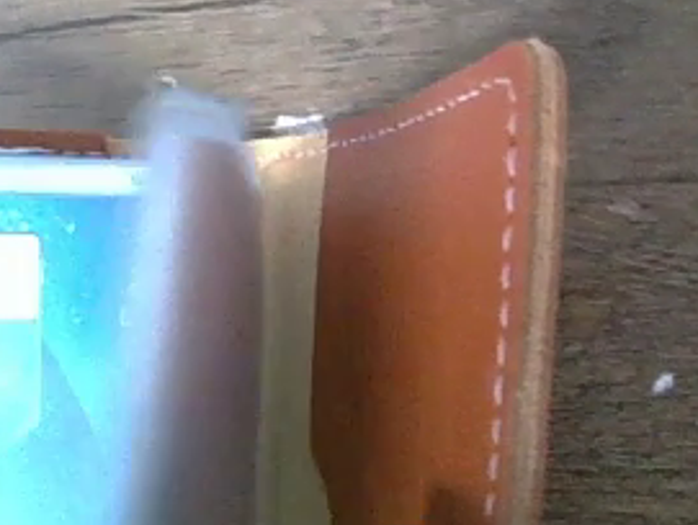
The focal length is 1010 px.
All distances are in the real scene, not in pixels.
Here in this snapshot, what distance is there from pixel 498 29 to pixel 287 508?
7.1cm

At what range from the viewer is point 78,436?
129 millimetres

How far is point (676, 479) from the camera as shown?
0.383 ft

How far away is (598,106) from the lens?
0.12m

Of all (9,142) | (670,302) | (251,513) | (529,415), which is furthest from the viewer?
(9,142)

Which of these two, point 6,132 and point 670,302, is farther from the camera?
point 6,132

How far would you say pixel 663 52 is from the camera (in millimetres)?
118

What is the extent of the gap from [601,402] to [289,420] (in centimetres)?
4.5

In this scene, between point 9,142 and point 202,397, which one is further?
point 9,142

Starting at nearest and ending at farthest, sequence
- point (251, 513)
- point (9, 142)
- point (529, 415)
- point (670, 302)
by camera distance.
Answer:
point (529, 415) < point (670, 302) < point (251, 513) < point (9, 142)

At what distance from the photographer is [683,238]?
117 millimetres

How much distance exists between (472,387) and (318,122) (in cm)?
6.1

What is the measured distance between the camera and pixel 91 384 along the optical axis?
130 millimetres

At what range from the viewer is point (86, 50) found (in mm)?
166

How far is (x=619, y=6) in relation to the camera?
0.12 meters

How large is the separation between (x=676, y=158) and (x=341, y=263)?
45mm

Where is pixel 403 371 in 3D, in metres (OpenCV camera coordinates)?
(0.006, 0.012, 0.111)

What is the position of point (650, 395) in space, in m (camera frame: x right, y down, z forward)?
(0.036, 0.016, 0.119)

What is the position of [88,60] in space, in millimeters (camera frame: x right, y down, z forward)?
(-41, -33, 165)

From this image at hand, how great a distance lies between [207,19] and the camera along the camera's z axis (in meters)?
0.15

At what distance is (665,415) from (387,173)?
0.04 meters

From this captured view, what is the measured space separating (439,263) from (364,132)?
32mm

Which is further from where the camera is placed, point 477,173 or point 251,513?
point 251,513
